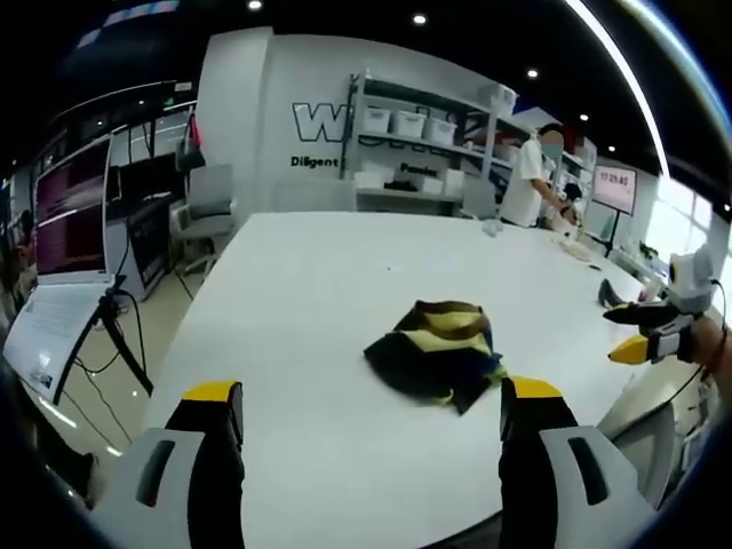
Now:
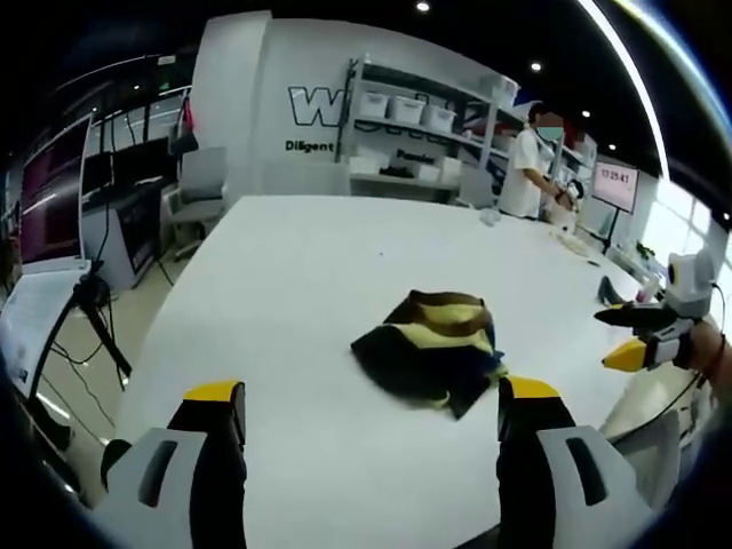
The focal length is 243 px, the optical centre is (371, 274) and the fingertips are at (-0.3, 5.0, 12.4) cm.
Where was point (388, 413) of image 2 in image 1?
[396, 412]
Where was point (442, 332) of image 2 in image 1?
[444, 336]
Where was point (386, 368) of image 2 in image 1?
[395, 371]
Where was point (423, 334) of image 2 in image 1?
[428, 339]
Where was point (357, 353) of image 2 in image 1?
[369, 359]
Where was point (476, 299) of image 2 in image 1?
[475, 306]
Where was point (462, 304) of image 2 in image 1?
[462, 312]
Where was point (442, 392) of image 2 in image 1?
[446, 390]
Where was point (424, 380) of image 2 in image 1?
[429, 380]
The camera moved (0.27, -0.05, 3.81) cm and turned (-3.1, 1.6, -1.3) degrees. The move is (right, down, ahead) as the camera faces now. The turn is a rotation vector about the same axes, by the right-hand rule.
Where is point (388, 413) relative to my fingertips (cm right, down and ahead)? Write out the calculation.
Same point in image 1: (396, 412)
Lens distortion: large, but it has little effect on this depth
Corrected for the turn = (396, 412) rotated by (3.1, -1.6, 1.3) degrees = (386, 395)
Parallax in y = 395 - 413 = -18 px
Pixels from centre = 395 - 274 = 121 px
Depth = (focal length * move down - pixels from centre * move ahead) / parallax = (243 * (-0.05) - 121 * 3.81) / (-18) = (-12.15 - 461.01) / (-18) = -473.16 / (-18) = 26.3 cm
Right of the camera: about 2.1 cm
Down from the camera: about 17.1 cm
Offset = (right, down, depth) - fingertips = (2.1, 17.1, 26.3) - (-0.3, 5.0, 12.4) = (2.4, 12.1, 13.9) cm
If I closed now, would that point be between the fingertips? no
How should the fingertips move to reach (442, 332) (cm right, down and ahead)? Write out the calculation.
Same point in image 1: (444, 336)
Lens distortion: small
Corrected for the turn = (444, 336) rotated by (3.1, -1.6, 1.3) degrees = (435, 323)
Parallax in y = 323 - 332 = -9 px, too small to triangulate
Depth by eye: about 28.0 cm
Right of the camera: about 8.6 cm
Down from the camera: about 7.0 cm
Offset = (right, down, depth) - fingertips = (8.6, 7.0, 28.0) - (-0.3, 5.0, 12.4) = (8.9, 2.0, 15.6) cm
If I closed now, would that point be between the fingertips? no
